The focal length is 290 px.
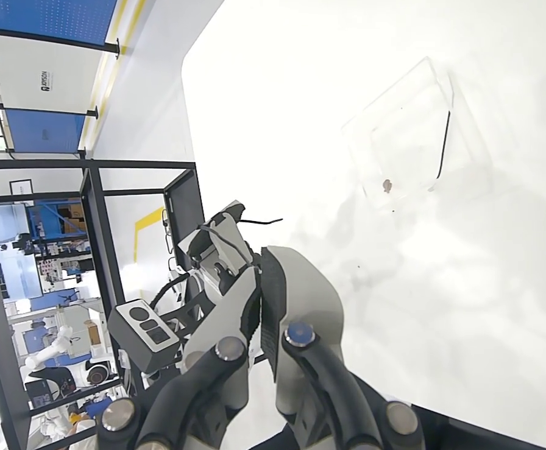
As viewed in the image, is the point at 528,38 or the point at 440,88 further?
the point at 440,88

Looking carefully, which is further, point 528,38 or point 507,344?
point 507,344

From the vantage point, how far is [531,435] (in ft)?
0.72

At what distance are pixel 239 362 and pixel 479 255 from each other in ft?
0.83

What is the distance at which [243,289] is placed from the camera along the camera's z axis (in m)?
0.11

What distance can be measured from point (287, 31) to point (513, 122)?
0.985 ft

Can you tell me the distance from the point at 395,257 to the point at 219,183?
38.2 centimetres

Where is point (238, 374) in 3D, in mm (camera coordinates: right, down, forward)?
(-10, 41, 76)

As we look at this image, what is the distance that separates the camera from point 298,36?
38.5cm

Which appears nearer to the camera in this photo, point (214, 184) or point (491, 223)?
point (491, 223)

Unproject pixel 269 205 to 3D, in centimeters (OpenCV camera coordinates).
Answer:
(-0.9, -2.6, 47.0)

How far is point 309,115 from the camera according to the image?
38.4 centimetres

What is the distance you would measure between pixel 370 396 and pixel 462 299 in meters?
0.24

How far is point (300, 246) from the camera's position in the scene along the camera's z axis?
1.395 ft

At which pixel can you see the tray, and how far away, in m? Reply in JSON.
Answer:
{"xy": [406, 112], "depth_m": 0.285}

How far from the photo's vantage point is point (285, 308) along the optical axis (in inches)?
3.63

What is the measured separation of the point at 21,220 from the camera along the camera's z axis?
9.623ft

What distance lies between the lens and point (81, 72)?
113.37 inches
